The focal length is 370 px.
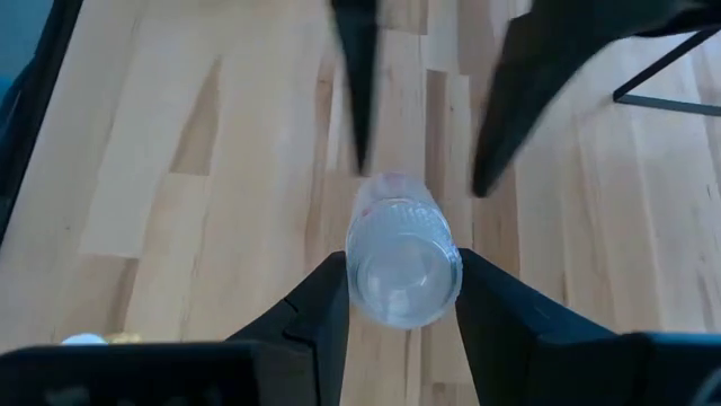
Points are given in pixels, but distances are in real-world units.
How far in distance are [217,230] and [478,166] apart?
22.1 cm

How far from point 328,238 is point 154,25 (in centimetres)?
24.8

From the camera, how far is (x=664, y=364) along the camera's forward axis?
3.7cm

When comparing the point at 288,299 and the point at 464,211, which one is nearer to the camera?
the point at 288,299

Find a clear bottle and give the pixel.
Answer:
(402, 262)

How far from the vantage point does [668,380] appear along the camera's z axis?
0.04 m

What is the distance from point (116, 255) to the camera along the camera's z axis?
0.27 meters

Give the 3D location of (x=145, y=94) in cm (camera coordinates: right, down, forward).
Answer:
(-18.8, -9.2, 30.6)

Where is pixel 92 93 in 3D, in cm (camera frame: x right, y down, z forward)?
(-22.8, -9.1, 29.9)

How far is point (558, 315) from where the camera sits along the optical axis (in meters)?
0.07

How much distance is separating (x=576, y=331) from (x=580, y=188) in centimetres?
33.3

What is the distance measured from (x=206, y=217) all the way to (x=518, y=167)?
27.8 centimetres

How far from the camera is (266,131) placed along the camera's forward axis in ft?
1.03

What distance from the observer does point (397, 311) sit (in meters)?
0.09

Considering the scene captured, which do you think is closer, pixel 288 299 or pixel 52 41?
pixel 288 299

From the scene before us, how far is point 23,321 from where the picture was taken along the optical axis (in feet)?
0.82

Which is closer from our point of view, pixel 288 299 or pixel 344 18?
pixel 288 299

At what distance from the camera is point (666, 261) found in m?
0.34
